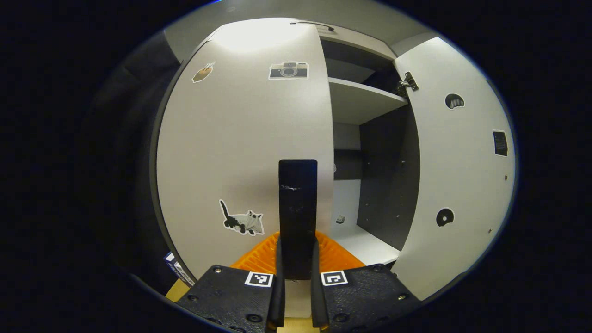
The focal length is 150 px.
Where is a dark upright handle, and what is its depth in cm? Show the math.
Position in the image: (298, 208)
Edge pixels: (279, 220), (316, 220)
Apparent size = 316 - 279 = 37 px
Physical size ≈ 2.9 cm
Depth = focal length * physical size / apparent size = 150 * 2.9 / 37 = 11.8 cm
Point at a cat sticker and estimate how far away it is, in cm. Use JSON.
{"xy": [243, 221], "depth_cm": 16.3}
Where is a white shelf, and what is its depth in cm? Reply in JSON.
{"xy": [363, 99], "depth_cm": 28.9}
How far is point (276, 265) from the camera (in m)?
0.079
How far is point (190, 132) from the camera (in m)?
0.153
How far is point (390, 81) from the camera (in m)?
0.273
